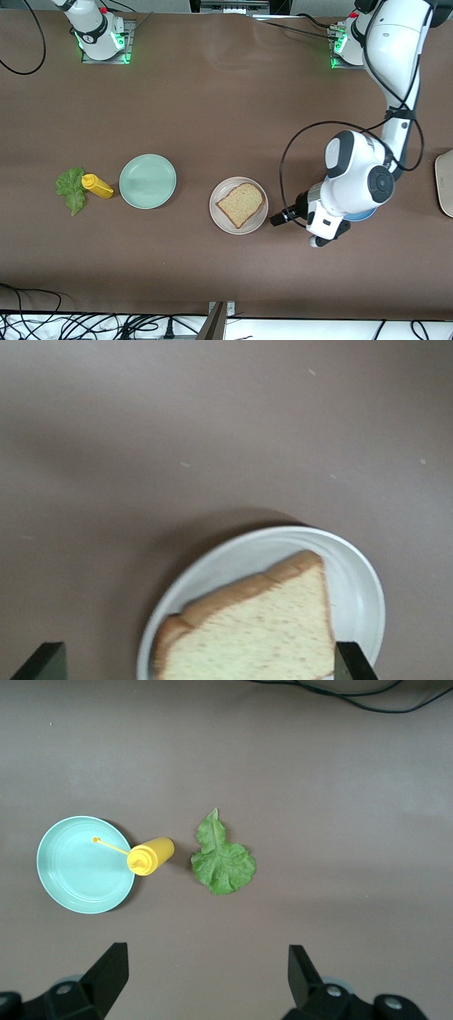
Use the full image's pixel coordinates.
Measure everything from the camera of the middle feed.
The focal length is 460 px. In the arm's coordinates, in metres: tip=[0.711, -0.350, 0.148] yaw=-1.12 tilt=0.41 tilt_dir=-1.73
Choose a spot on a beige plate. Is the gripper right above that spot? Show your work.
Beige plate: pixel (363, 593)
Where the gripper would land: (136, 504)
Gap right in the image ~ 0.174 m
Gap up in the image ~ -0.098 m
Image right, in the arm's axes = (cos(yaw), sin(yaw)) = (cos(-1.12), sin(-1.12)) = (0.436, -0.900)
Image up, in the arm's axes = (-sin(yaw), cos(yaw)) = (0.900, 0.436)
Move = gap right * image right + gap up * image up = 0.174 * (0.436, -0.900) + (-0.098) * (0.900, 0.436) = (-0.012, -0.199) m
Target = tip + move = (0.711, -0.350) + (-0.012, -0.199) = (0.699, -0.549) m
Distance to move = sqrt((-0.012)**2 + (-0.199)**2) = 0.199 m
Lined up (within 0.02 m)? 0.199 >= 0.02, so no
